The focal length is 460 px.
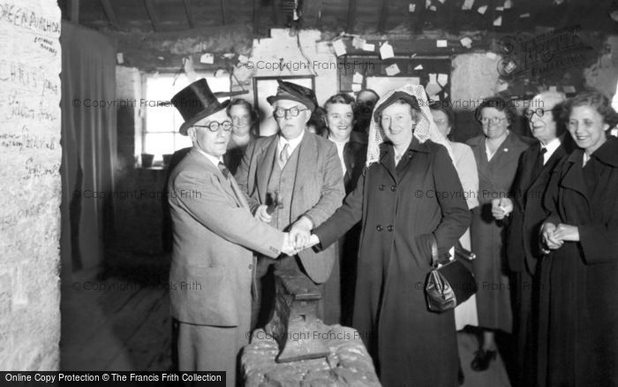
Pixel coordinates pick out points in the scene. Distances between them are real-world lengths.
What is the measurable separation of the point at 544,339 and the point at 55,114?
3199 mm

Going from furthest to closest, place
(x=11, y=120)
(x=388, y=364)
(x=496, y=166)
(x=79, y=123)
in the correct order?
(x=79, y=123) > (x=496, y=166) > (x=388, y=364) > (x=11, y=120)

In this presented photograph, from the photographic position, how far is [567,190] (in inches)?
110

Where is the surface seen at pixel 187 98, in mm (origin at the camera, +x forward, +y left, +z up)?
(2697, 706, 552)

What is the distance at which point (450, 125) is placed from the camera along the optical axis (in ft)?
14.3

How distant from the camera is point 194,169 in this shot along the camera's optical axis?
2.59m

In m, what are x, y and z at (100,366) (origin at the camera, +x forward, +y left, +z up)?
(3.90, 1.75, -1.45)

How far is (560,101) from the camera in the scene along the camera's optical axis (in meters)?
3.38

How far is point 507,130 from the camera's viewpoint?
407 centimetres

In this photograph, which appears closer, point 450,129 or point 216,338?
point 216,338

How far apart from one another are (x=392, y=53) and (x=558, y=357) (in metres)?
4.84

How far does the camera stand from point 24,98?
7.72 feet

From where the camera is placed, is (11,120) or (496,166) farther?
(496,166)

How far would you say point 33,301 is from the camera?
250 centimetres

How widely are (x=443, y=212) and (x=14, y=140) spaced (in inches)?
92.9

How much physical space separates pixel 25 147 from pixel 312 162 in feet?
5.59

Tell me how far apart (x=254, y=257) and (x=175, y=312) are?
0.55 metres

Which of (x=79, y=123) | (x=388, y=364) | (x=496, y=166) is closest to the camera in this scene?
(x=388, y=364)

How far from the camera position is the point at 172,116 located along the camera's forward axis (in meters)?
7.02

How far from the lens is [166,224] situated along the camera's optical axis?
235 inches

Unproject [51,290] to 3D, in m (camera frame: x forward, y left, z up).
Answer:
(2.64, 1.46, -0.55)

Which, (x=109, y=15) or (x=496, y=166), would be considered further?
(x=109, y=15)

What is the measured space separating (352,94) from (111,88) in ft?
11.4
